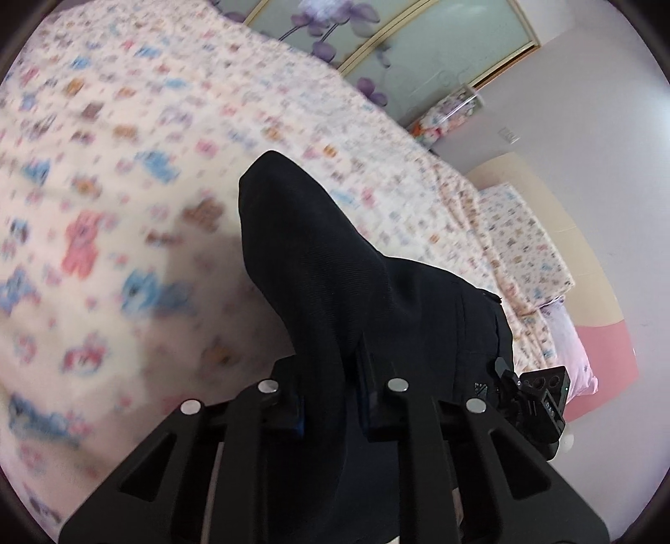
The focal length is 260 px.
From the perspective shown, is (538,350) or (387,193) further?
(538,350)

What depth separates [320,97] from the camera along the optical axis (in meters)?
0.640

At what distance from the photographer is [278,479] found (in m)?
0.077

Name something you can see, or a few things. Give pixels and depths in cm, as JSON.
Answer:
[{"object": "bed", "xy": [126, 168], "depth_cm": 15.2}, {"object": "pillow", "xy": [524, 243], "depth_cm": 90.4}]

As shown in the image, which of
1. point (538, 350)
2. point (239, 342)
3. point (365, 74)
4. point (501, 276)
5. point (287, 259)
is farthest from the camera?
point (365, 74)

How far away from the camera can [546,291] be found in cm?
77.1

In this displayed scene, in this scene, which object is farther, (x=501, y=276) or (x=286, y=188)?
(x=501, y=276)

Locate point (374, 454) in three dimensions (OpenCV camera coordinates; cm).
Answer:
(2.0, 9.0, 10.4)

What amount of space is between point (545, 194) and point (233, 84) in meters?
1.547

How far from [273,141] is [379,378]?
334 mm

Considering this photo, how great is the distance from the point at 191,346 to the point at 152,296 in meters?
0.042

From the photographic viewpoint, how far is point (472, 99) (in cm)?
146.1

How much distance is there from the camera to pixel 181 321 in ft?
0.468

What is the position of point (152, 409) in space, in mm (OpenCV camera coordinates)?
(-105, 79, 103)

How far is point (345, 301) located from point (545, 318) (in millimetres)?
1018

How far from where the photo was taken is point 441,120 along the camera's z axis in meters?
1.630

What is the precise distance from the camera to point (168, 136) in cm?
19.6

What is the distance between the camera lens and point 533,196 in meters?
1.068
